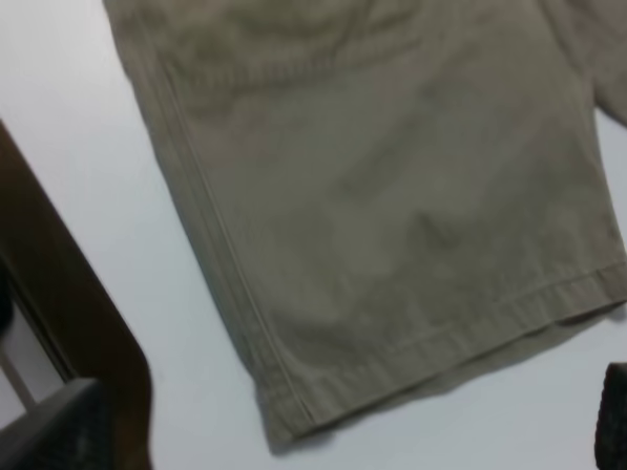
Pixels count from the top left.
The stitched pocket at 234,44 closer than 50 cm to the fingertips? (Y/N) Y.
